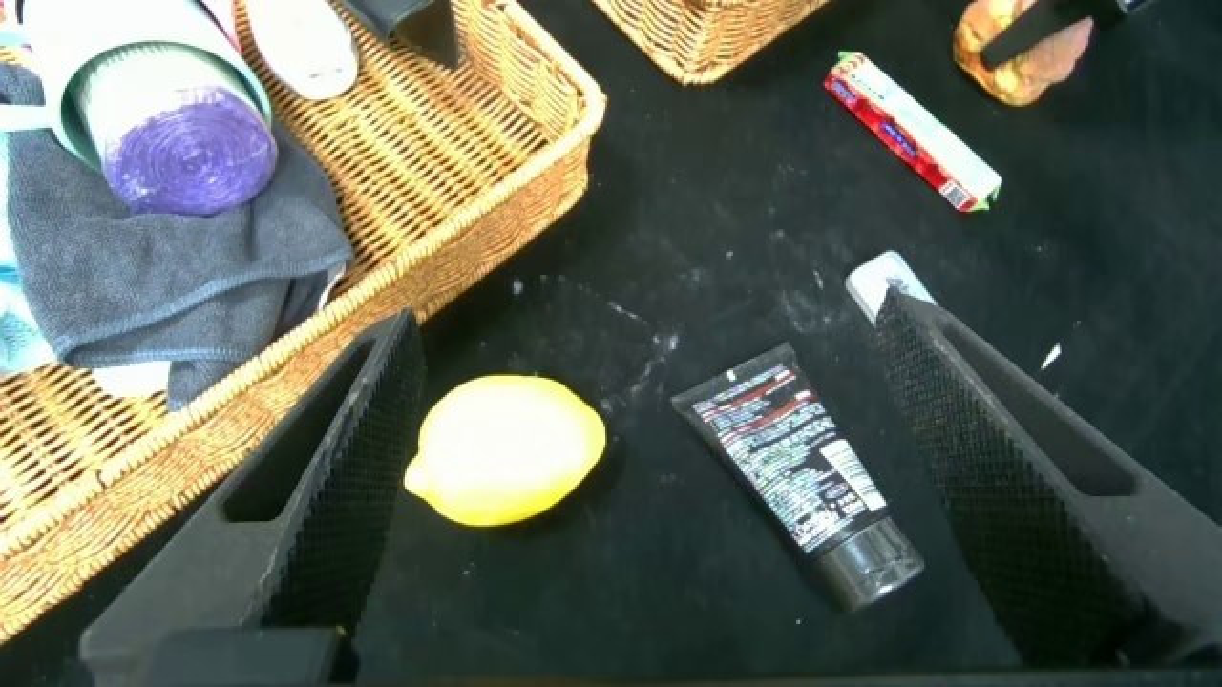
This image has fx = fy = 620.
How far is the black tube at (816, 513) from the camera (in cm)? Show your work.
Real span ≈ 12.9 cm
Edge pixels: (728, 370), (872, 602)
Apparent span = √((872 - 728)² + (602 - 370)²) = 273 px
Depth = focal length · real span / apparent span = 620 · 12.9 / 273 = 29.3 cm
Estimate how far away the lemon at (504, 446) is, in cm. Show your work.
Real span ≈ 7.4 cm
Edge pixels: (448, 517), (557, 382)
Apparent span = √((557 - 448)² + (517 - 382)²) = 174 px
Depth = focal length · real span / apparent span = 620 · 7.4 / 174 = 26.4 cm
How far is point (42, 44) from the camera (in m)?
0.244
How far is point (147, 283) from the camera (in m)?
0.240
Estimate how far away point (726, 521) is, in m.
0.312
